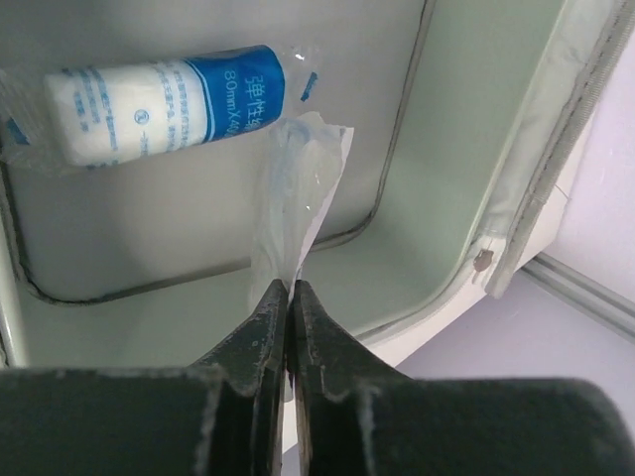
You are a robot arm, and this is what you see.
> need width of the blue-and-white bandage roll located at [168, 100]
A) 6.5 centimeters B) 2.0 centimeters C) 4.4 centimeters D) 3.0 centimeters
D) 3.0 centimeters
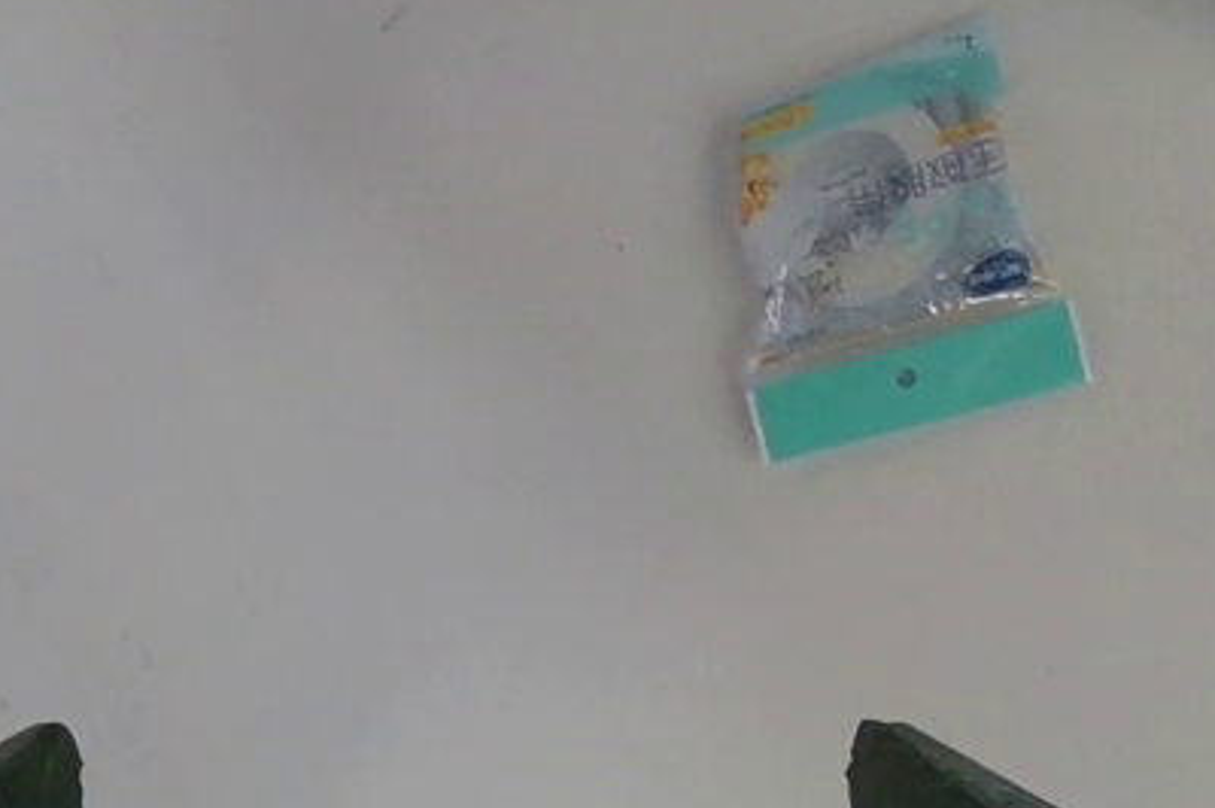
> need width of the teal tape packet located at [897, 244]
A) 6.3 centimeters B) 4.4 centimeters
A) 6.3 centimeters
